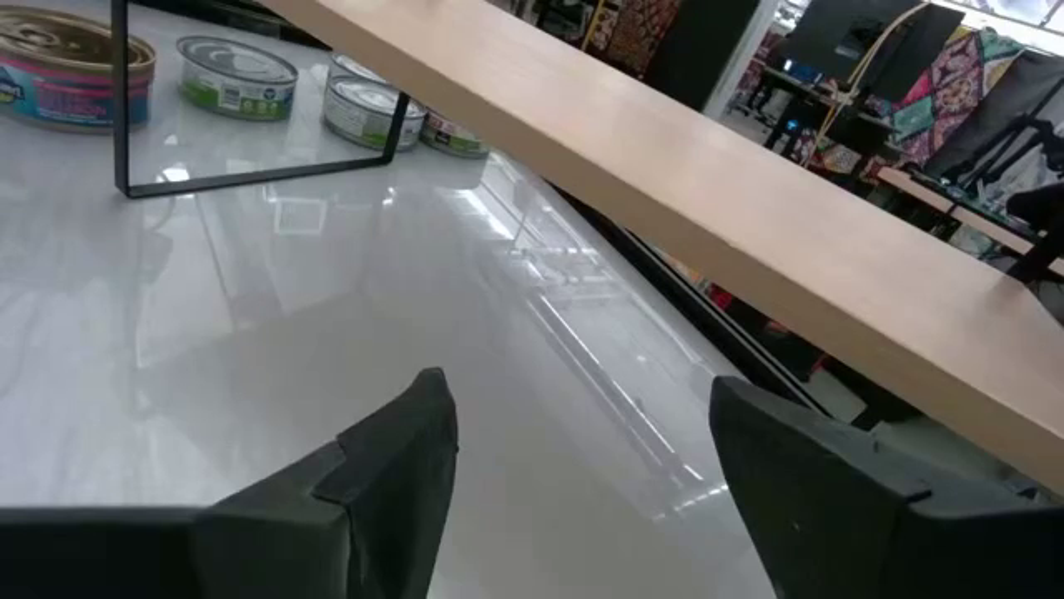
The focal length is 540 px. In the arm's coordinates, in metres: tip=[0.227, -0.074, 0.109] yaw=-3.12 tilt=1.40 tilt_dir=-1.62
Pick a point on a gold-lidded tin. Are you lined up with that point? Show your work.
Gold-lidded tin: pixel (57, 47)
Where the gripper would land if it went straight down: below the image
Gap right in the image ≈ -0.297 m
Gap up in the image ≈ 0.276 m
Image right, in the arm's axes = (cos(yaw), sin(yaw)) = (cos(-3.12), sin(-3.12)) = (-1.000, -0.022)
Image up, in the arm's axes = (-sin(yaw), cos(yaw)) = (0.022, -1.000)
Move = gap right × image right + gap up × image up = -0.297 × (-1.000, -0.022) + 0.276 × (0.022, -1.000) = (0.303, -0.269) m
Goal = tip + move = (0.227, -0.074) + (0.303, -0.269) = (0.530, -0.343) m
Distance to move = √(0.303² + (-0.269)²) = 0.405 m
Lined up (within 0.02 m)? 0.405 ≥ 0.02, so no
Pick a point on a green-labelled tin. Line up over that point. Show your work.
Green-labelled tin: pixel (238, 80)
Where the gripper would land if it went straight down: below the image
Gap right in the image ≈ -0.225 m
Gap up in the image ≈ 0.356 m
Image right, in the arm's axes = (cos(yaw), sin(yaw)) = (cos(-3.12), sin(-3.12)) = (-1.000, -0.022)
Image up, in the arm's axes = (-sin(yaw), cos(yaw)) = (0.022, -1.000)
Move = gap right × image right + gap up × image up = -0.225 × (-1.000, -0.022) + 0.356 × (0.022, -1.000) = (0.233, -0.351) m
Goal = tip + move = (0.227, -0.074) + (0.233, -0.351) = (0.460, -0.425) m
Distance to move = √(0.233² + (-0.351)²) = 0.421 m
Lined up to begin with (within 0.02 m)? 0.421 ≥ 0.02, so no
